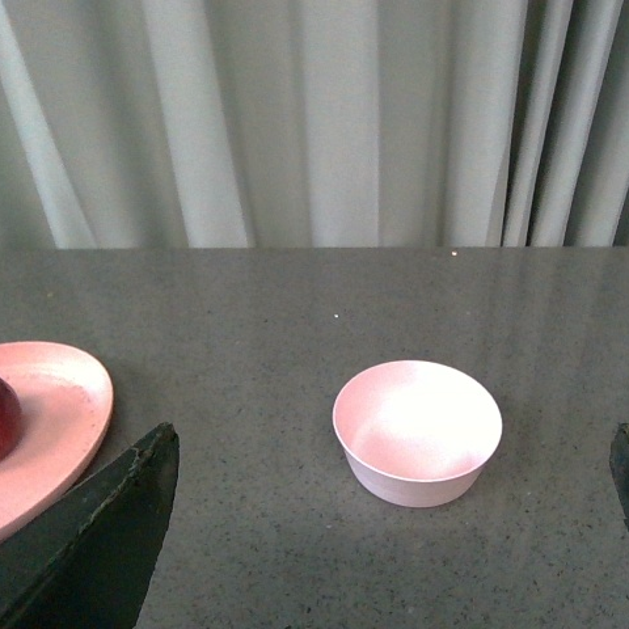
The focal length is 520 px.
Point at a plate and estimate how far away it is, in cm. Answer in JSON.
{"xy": [60, 383], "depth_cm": 47.4}
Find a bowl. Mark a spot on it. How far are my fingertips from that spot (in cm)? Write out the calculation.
Where the fingertips would meet: pixel (392, 438), depth ≈ 10.0 cm
Bowl: pixel (417, 425), depth ≈ 43.3 cm
Ahead = object depth − fingertip depth = 43.3 − 10.0 = 33.3 cm
Right of the fingertips ≈ 4.7 cm
Down from the fingertips ≈ 6.4 cm
Distance = √(ahead² + right² + down²) = √(33.3² + 4.7² + 6.4²) = 34.2 cm
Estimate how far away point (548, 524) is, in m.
0.355
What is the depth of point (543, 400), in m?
0.461
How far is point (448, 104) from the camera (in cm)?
63.2
